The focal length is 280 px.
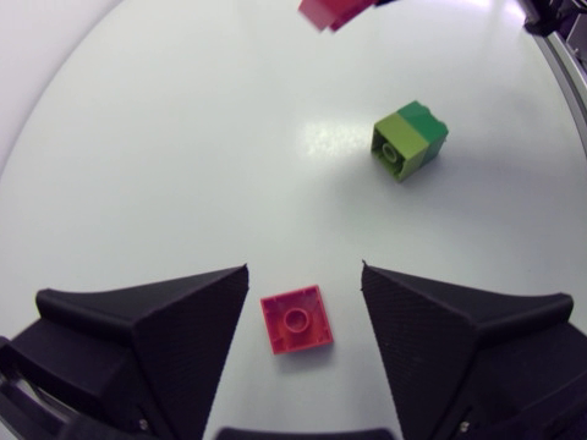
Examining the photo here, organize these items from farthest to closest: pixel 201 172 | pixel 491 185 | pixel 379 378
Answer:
1. pixel 201 172
2. pixel 491 185
3. pixel 379 378

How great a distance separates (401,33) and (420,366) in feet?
0.937

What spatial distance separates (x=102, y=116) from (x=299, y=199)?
26.6 centimetres

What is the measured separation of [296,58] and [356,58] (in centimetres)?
5.6

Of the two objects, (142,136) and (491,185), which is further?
(142,136)

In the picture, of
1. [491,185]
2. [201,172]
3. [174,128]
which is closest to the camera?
[491,185]

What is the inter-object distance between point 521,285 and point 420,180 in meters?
0.104

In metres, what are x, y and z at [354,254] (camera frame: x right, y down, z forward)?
(0.036, 0.021, 0.163)

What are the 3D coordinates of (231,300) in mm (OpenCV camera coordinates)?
(-25, 32, 106)

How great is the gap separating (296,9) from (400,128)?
23.0 cm

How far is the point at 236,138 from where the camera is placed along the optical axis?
8.06 inches

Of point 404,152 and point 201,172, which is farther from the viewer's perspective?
point 201,172

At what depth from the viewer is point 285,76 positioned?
0.219 meters

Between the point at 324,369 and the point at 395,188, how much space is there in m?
0.121

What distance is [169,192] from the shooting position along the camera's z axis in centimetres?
20.0

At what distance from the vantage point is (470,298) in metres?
0.064

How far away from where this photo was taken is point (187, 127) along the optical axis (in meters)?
0.219

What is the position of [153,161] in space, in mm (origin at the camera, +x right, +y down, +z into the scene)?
(-121, -48, 213)

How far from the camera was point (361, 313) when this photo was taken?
5.96 inches

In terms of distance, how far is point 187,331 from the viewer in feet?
0.234

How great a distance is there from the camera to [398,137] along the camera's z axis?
0.149 meters

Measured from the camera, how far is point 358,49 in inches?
8.60

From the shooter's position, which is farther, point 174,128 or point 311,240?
point 174,128
